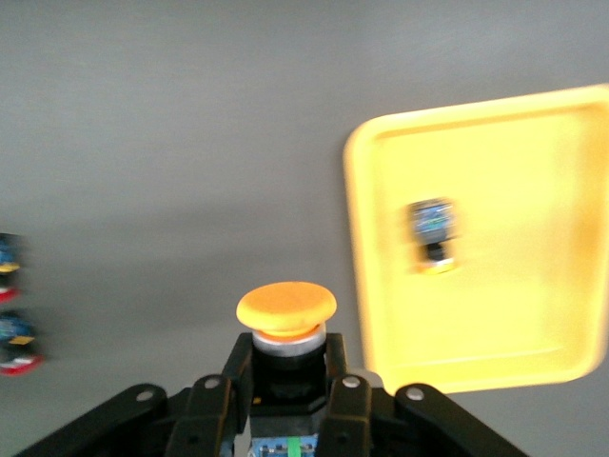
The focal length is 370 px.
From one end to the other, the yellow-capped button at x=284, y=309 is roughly 3.8 centimetres.
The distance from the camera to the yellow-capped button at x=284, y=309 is 13.7 centimetres.
